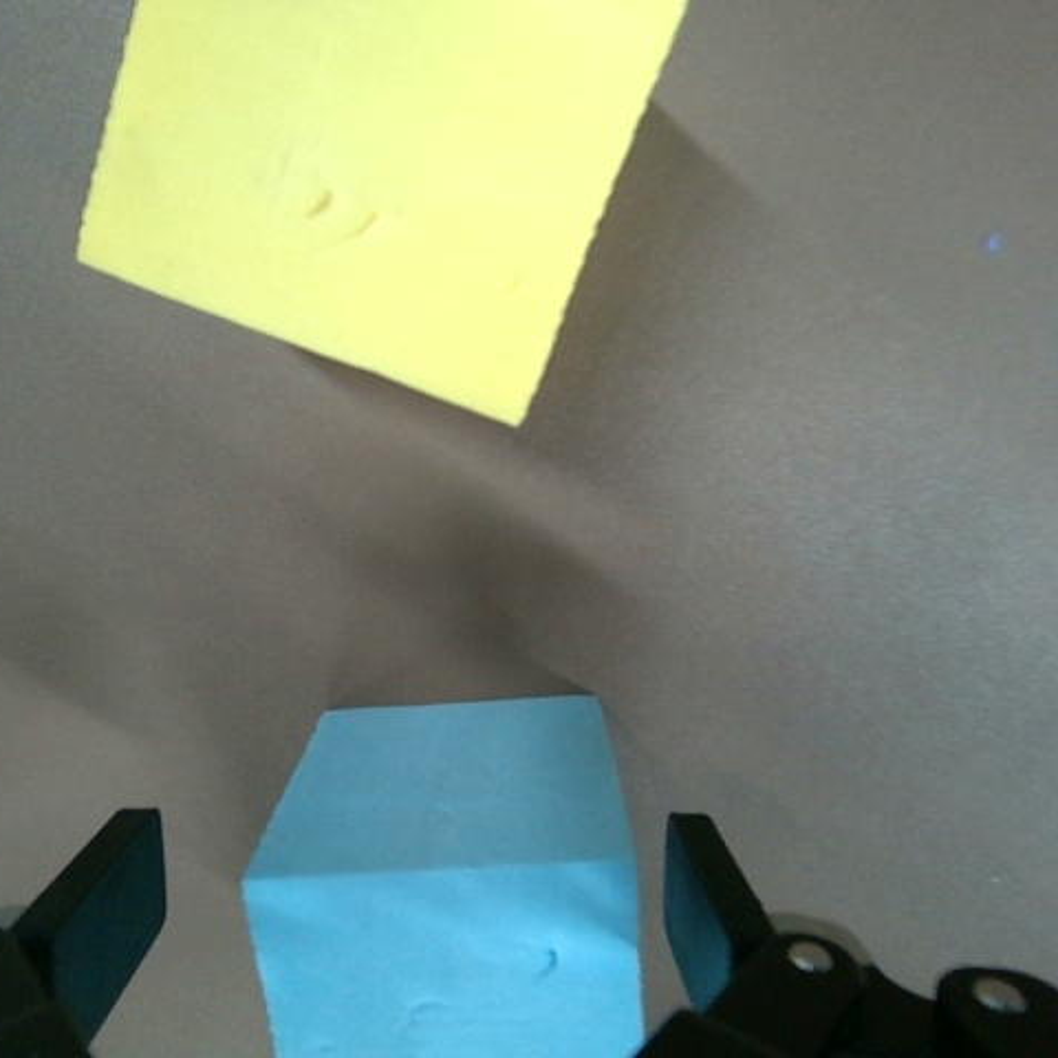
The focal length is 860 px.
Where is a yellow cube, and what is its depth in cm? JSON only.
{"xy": [369, 181], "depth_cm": 10.3}
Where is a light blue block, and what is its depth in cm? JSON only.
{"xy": [444, 871], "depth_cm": 13.0}
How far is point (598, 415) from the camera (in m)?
0.168
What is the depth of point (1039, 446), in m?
0.164
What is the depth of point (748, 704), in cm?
18.1
